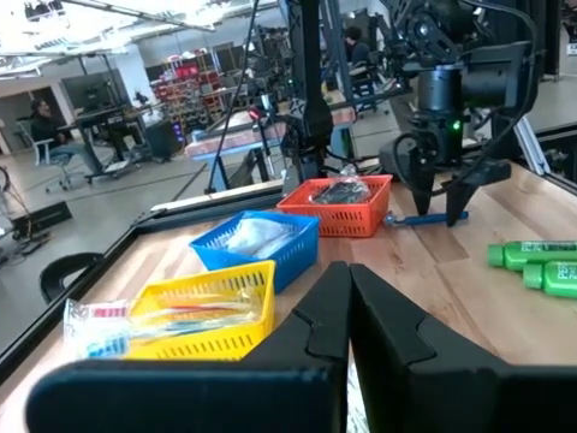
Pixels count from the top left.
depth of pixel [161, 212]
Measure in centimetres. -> 85.6cm.
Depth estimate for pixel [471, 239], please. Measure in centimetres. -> I'd say 47.8cm.
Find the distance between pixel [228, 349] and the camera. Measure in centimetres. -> Approximately 35.3cm.
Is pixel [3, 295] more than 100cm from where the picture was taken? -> yes
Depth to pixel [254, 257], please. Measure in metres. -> Around 0.455m.
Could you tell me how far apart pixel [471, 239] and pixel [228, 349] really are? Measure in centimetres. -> I get 32.5cm.
